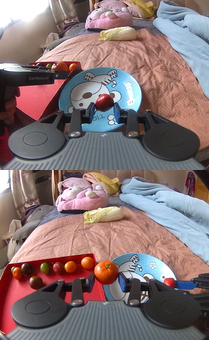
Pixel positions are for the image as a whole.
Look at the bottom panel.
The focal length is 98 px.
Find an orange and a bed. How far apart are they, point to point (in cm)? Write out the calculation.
Orange: at (106, 272), depth ≈ 13.9 cm
Bed: at (117, 237), depth ≈ 38.5 cm
Difference in the image plane ≈ 9.4 cm
Depth difference = 38.5 - 13.9 = 24.6 cm
Straight-line distance = √(difference in the image plane² + depth difference²) = √(9.4² + 24.6²) = 26.3 cm
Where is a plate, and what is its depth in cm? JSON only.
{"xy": [163, 265], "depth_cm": 25.9}
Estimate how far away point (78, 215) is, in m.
0.550
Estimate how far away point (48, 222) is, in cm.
49.1
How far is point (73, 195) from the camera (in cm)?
55.4
